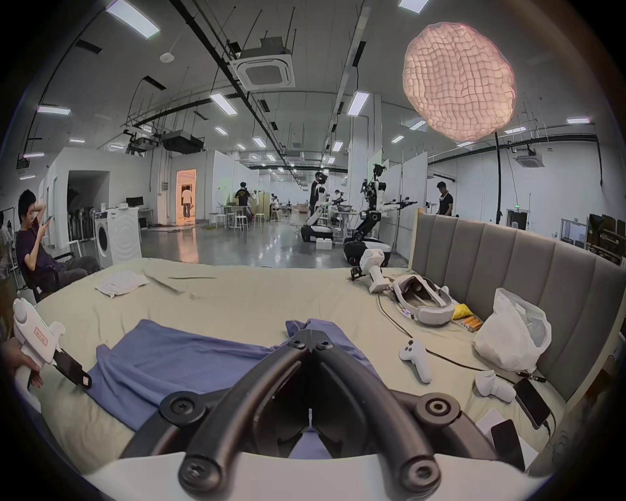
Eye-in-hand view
How much further from the camera does the surface at column 209, row 239 appear to be than the surface at column 404, row 172? I'd say 0.98 m.
Which is nearer to the camera, would you say: the surface at column 290, row 113 or the surface at column 252, row 251? The surface at column 252, row 251 is closer to the camera.
Tell me the distance from the viewpoint to the surface at column 385, row 359. The camera is 0.38 m from the surface at column 385, row 359.
Distance from the surface at column 209, row 239 to the surface at column 404, row 172? Roughly 4.43 m in a straight line.
what depth is the surface at column 261, row 132 at The depth is 6.36 m.
